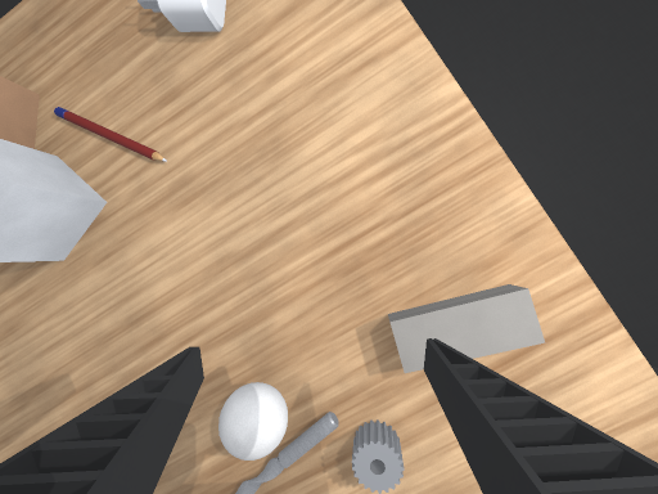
Report the depth value at the pen located at (108, 134). Answer in cm. Number only.

22.3

Report the depth value at the block located at (468, 324). Answer in cm. Number only.

17.0

Report the depth value at the ball located at (253, 421). Answer in cm. Number only.

17.0

Report the depth value at the gear located at (381, 448). Answer in cm. Number only.

17.6

